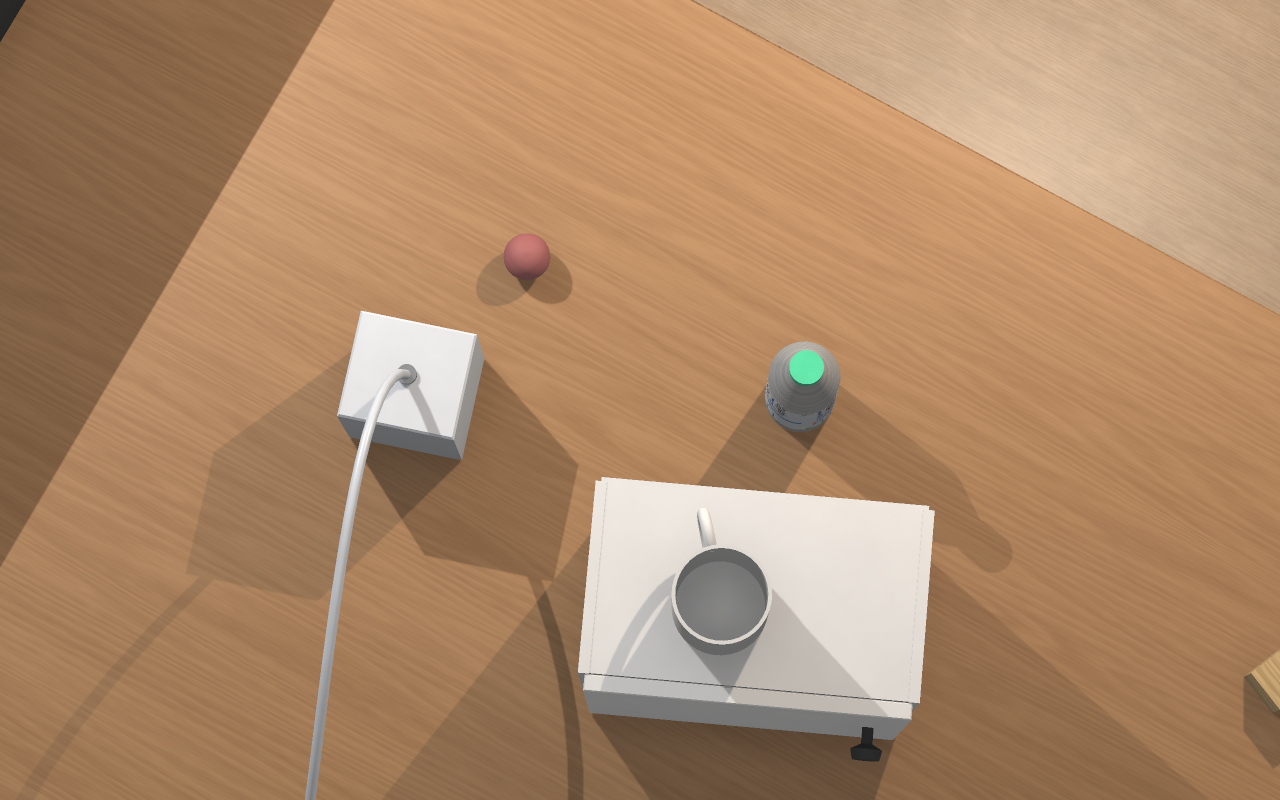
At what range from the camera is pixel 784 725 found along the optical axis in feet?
10.04

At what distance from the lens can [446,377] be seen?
3051 mm

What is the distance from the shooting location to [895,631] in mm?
2885

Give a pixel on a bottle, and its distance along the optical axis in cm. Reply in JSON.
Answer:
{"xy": [802, 386], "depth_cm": 302.8}

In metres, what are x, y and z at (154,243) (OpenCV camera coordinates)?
(-0.447, -0.144, 3.200)

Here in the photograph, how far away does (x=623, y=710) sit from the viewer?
3057 millimetres

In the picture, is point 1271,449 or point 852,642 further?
point 1271,449

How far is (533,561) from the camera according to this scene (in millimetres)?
3149

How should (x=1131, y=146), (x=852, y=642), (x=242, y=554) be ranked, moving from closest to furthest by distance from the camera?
1. (x=852, y=642)
2. (x=242, y=554)
3. (x=1131, y=146)

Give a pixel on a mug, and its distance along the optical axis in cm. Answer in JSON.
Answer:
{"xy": [720, 595], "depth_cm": 288.7}

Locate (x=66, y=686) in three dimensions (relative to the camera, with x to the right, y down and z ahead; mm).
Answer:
(-517, 258, 3134)

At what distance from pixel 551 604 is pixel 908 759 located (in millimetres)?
350

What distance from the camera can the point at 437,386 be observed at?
120.07 inches

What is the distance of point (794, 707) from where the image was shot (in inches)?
113.20

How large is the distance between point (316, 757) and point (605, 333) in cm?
50.3

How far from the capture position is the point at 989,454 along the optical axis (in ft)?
10.37

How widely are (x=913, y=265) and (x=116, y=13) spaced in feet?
2.55

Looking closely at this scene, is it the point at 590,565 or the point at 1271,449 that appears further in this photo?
the point at 1271,449

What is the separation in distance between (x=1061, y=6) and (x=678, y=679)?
131.9 cm
